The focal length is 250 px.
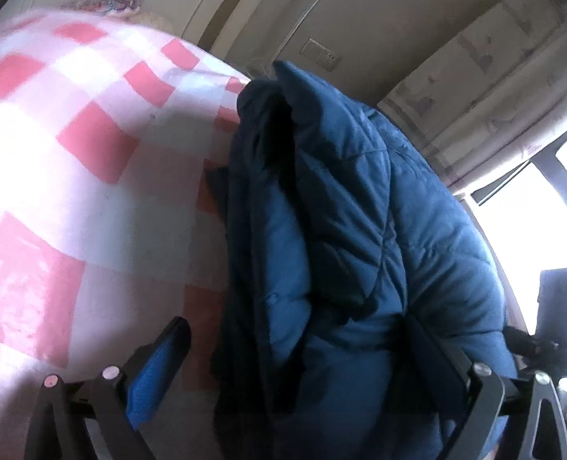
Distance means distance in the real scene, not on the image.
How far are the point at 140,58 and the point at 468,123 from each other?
0.954 m

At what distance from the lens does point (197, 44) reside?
76.6cm

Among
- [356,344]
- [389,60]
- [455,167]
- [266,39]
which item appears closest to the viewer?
[356,344]

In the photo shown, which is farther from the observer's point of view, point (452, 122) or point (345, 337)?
point (452, 122)

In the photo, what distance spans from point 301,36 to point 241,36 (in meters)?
0.250

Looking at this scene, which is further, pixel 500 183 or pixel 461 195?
pixel 500 183

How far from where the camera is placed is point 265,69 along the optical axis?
3.051 ft

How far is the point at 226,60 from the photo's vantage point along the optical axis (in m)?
0.864

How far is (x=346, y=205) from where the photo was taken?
112 mm

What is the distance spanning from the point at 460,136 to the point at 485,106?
165 millimetres

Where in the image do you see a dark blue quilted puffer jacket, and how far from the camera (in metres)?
(338, 232), 0.110 metres

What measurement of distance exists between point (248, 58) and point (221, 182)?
3.285 feet

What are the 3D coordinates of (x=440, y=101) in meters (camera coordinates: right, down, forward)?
(0.623, -0.535, 0.786)

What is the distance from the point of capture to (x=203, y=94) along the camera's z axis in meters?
0.220

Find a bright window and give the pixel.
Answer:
[543, 232]

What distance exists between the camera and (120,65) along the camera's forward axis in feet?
0.461

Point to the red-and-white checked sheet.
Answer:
(91, 150)

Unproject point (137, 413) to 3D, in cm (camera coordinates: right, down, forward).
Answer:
(-4.8, 5.7, 5.4)

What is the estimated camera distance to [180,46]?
24.0cm

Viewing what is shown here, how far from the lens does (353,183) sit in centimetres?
11.5
